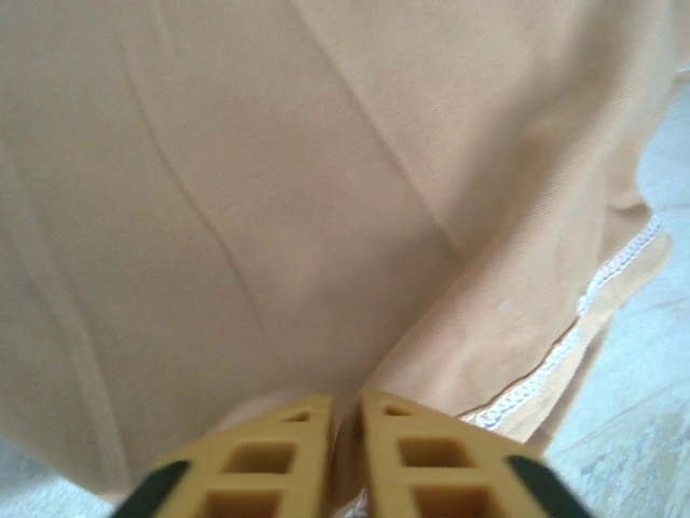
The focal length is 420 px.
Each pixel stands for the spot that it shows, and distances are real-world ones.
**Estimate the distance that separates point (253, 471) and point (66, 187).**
2.5 inches

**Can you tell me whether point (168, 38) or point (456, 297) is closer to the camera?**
point (168, 38)

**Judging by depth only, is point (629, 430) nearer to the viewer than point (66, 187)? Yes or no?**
no

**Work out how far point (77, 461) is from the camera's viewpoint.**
3.5 inches

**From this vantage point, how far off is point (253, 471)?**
2.9 inches

